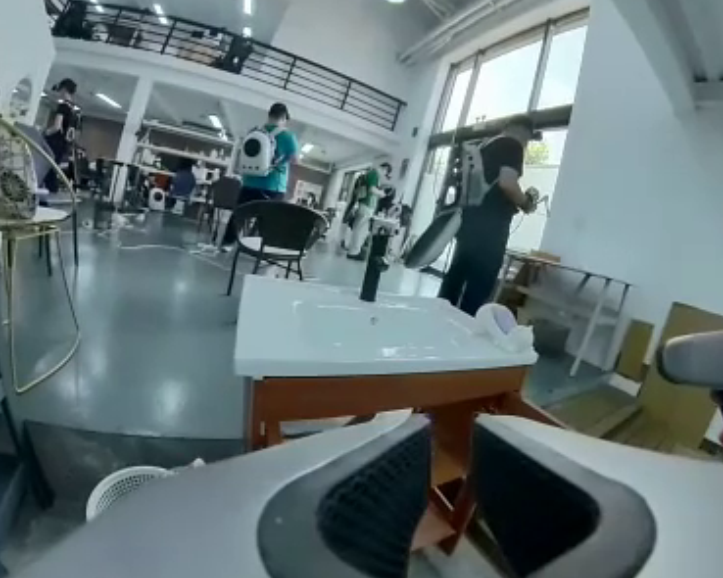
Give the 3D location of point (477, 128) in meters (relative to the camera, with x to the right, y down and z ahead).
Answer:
(1.704, -2.549, 4.010)

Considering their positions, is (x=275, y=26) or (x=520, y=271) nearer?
(x=520, y=271)

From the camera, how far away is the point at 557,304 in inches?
84.86

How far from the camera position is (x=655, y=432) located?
50.57 inches

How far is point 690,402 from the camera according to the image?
1.205m

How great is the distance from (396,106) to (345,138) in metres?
1.401

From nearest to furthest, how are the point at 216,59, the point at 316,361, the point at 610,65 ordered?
the point at 316,361 < the point at 610,65 < the point at 216,59

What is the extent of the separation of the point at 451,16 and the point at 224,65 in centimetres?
446.7

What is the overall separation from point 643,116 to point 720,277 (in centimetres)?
162.2

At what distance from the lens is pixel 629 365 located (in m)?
1.730

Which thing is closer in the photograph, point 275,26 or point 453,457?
point 453,457

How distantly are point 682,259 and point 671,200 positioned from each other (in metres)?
0.514

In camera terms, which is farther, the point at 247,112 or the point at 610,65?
the point at 247,112

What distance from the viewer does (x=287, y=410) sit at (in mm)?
428

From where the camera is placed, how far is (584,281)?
6.153 feet

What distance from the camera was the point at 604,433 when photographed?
1.192m

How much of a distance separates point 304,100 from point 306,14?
1942mm

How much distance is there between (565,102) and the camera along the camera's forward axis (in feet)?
8.817

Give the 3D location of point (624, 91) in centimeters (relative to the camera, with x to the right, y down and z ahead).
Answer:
(240.9, -195.7, 176.0)

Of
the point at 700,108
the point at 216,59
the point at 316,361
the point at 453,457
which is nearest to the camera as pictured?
the point at 316,361

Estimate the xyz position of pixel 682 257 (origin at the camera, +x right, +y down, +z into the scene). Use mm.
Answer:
(2398, -209, 1403)

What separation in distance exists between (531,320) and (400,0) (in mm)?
5860

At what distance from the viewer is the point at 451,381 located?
52.8 centimetres
